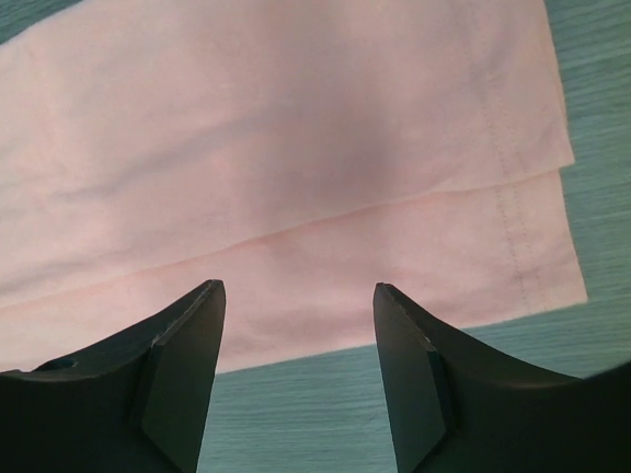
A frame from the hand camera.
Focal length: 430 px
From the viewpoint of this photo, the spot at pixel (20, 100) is 218 mm away.
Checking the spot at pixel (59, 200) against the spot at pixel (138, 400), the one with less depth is the spot at pixel (138, 400).
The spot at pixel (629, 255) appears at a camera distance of 189 mm.
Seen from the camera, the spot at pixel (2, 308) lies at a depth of 268 mm.
